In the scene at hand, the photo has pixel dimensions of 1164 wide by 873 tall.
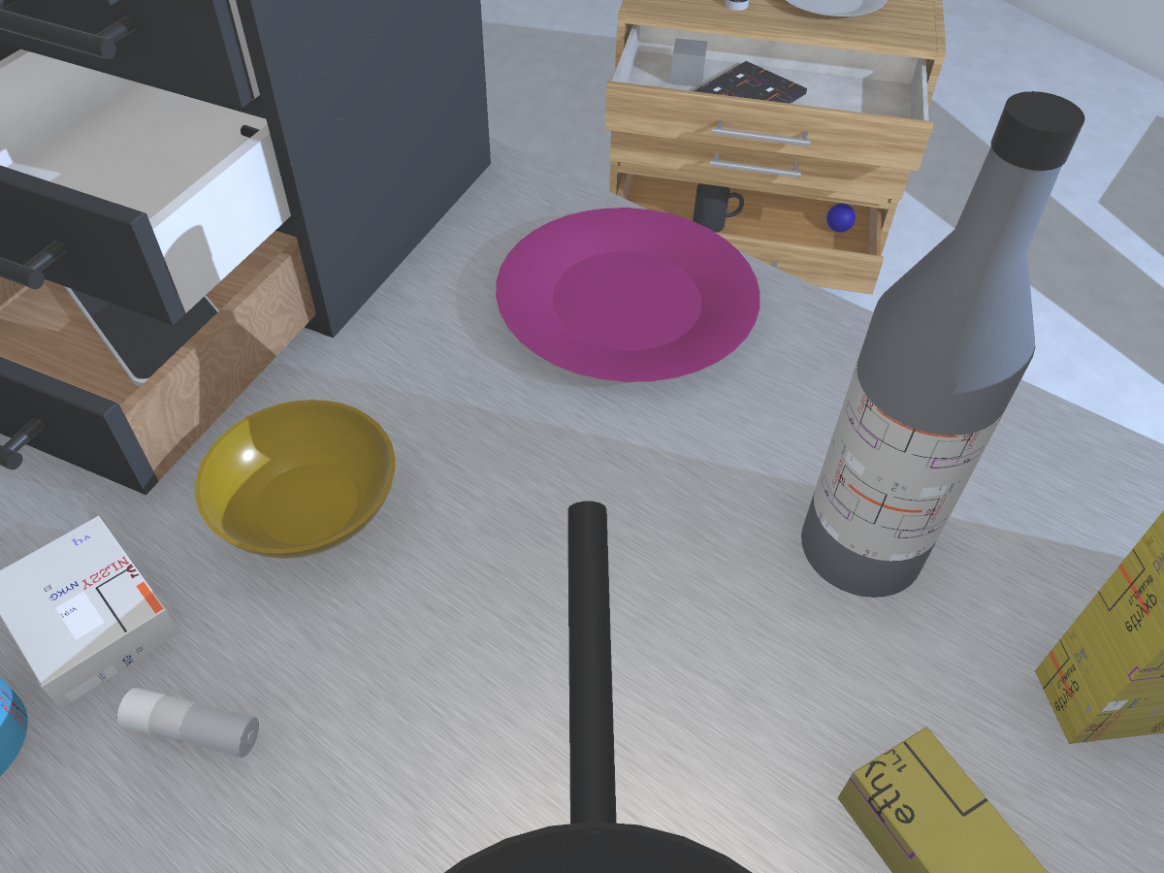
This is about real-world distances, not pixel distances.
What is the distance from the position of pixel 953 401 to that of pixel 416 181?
18.58 inches

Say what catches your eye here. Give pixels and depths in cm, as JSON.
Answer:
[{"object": "bottle", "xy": [938, 367], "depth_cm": 43.9}, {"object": "plate", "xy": [628, 295], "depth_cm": 75.0}]

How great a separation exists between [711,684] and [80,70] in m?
0.627

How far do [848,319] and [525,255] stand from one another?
0.258 metres

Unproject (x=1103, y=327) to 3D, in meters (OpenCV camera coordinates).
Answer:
(1.130, -0.237, 2.078)

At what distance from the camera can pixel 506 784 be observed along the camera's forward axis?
19.77 inches

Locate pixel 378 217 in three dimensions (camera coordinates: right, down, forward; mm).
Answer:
(-153, -165, 723)

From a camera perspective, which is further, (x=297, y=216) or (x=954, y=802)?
(x=297, y=216)

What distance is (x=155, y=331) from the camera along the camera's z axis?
27.12 inches

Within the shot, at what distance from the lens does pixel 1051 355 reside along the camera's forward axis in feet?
6.620

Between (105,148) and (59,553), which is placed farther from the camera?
(105,148)

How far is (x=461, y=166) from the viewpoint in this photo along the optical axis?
0.820 metres

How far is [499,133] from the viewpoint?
2.532 meters

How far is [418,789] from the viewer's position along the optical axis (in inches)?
19.67

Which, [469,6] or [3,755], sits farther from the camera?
[469,6]

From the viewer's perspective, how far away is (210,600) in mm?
570

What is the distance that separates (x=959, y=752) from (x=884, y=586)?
0.328ft

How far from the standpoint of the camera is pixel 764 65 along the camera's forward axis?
1.887 meters
